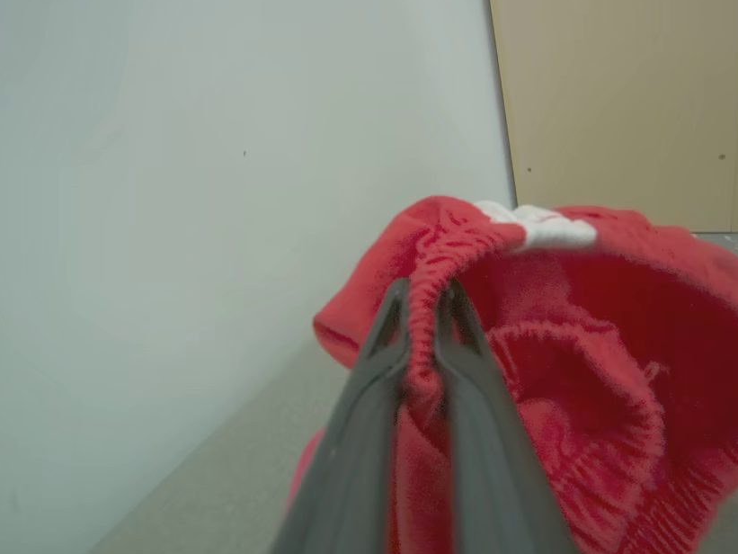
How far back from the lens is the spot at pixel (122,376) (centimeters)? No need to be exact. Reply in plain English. Approximately 48 cm.
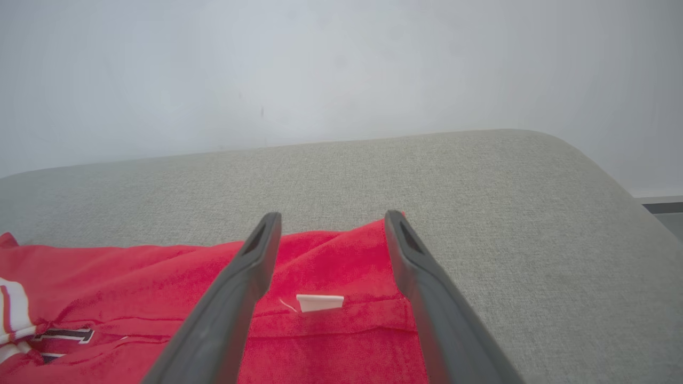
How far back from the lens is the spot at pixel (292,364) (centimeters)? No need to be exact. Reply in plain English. Approximately 16 cm.
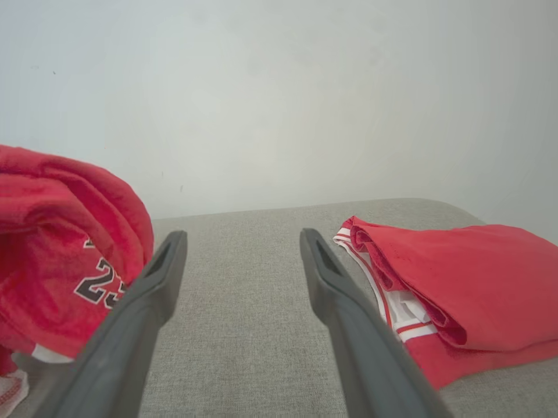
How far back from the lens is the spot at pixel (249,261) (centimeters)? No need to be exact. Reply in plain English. Approximately 31 cm.
